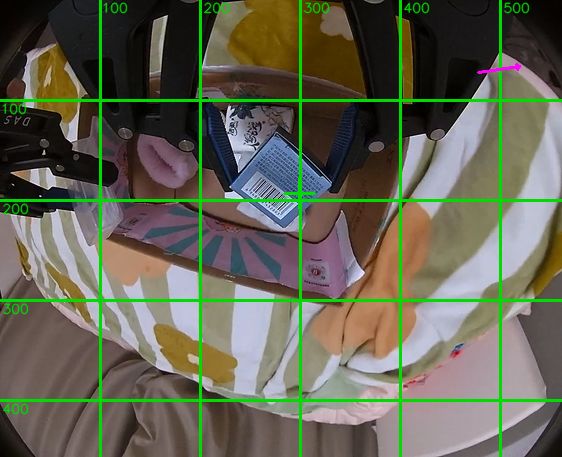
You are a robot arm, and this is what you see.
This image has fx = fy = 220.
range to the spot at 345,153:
0.083 meters
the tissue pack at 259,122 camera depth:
0.171 meters
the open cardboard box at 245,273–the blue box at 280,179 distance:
0.122 meters
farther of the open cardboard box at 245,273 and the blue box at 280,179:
The open cardboard box
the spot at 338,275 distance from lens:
0.202 meters
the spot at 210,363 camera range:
0.511 meters
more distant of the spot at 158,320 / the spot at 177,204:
The spot at 158,320
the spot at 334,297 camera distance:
0.194 meters
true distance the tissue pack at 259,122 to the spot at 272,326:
0.329 meters
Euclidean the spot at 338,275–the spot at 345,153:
0.141 meters
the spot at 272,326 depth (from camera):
0.372 meters
